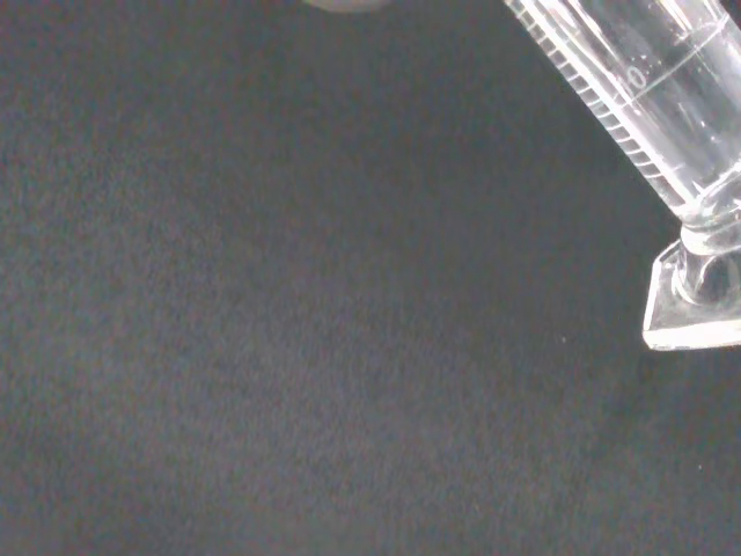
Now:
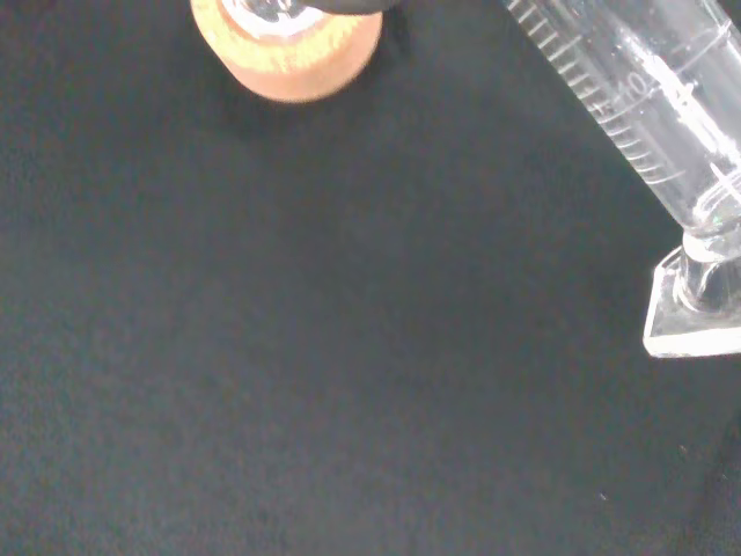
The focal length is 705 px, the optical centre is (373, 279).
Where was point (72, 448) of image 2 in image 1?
[3, 300]
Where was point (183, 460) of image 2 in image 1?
[129, 311]
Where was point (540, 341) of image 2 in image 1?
[507, 186]
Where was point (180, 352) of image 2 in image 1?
[114, 197]
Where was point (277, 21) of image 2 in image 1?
out of view
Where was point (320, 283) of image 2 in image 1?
[269, 120]
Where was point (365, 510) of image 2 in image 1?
[325, 356]
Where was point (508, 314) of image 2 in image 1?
[476, 157]
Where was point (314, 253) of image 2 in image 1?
[261, 84]
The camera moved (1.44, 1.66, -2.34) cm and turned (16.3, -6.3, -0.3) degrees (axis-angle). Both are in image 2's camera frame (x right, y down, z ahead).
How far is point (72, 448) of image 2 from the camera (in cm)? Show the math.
Same point in image 1: (3, 300)
Lens distortion: small
Without the rotation = (3, 300) rotated by (-16.3, 6.3, 0.3) degrees = (81, 500)
Disparity in y = 500 - 448 = 52 px
Pixels from centre = 500 - 279 = 221 px
Depth = (focal length * move down - pixels from centre * move ahead) / disparity = (705 * 1.66 - 221 * (-2.34)) / 52 = (1170.3 - (-517.14)) / 52 = 1687.44 / 52 = 32.5 cm
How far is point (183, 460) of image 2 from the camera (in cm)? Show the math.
Same point in image 1: (129, 311)
Lens distortion: small
Without the rotation = (129, 311) rotated by (-16.3, 6.3, 0.3) degrees = (202, 515)
Disparity in y = 515 - 460 = 55 px
Pixels from centre = 515 - 279 = 236 px
Depth = (focal length * move down - pixels from centre * move ahead) / disparity = (705 * 1.66 - 236 * (-2.34)) / 55 = (1170.3 - (-552.24)) / 55 = 1722.54 / 55 = 31.3 cm
